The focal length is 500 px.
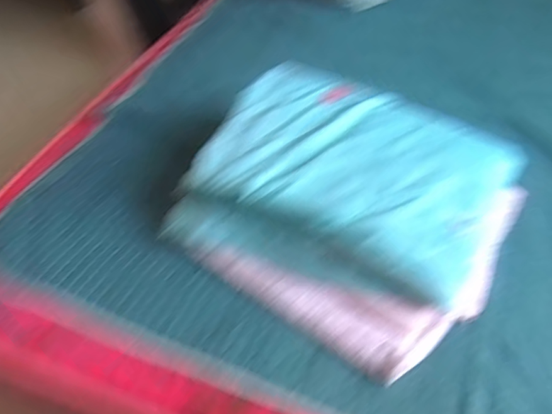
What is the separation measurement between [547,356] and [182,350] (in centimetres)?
53.7

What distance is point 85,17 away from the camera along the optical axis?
2.32 meters

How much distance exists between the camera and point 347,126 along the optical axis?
78.0 centimetres

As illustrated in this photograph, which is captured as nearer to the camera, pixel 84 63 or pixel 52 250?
pixel 52 250

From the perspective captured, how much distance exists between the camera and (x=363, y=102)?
82.9 cm

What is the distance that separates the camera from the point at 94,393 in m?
0.72

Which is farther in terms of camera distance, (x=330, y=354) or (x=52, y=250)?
(x=52, y=250)

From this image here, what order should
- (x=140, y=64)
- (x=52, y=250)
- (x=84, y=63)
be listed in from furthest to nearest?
(x=84, y=63)
(x=140, y=64)
(x=52, y=250)

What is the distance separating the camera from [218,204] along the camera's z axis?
81.3 cm

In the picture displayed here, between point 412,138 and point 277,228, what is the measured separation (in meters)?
0.26

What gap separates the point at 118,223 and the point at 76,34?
1.72 meters

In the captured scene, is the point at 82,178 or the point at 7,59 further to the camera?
the point at 7,59

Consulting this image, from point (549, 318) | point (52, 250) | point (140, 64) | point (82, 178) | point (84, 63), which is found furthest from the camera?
point (84, 63)

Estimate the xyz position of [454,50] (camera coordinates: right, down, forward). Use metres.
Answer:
(0.517, -0.454, 1.425)

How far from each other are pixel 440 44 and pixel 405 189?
2.860 ft

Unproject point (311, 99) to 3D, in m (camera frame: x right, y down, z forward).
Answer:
(0.062, -0.186, 0.857)

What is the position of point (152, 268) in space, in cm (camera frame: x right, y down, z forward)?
(-20.5, 10.4, 84.6)

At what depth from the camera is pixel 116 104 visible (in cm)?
118.5

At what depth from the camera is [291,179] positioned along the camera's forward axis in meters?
0.74

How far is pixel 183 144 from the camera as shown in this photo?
1.04m

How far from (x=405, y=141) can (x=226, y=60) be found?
2.382 ft

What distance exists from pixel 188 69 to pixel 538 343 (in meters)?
1.02

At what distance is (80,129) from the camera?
3.734 feet
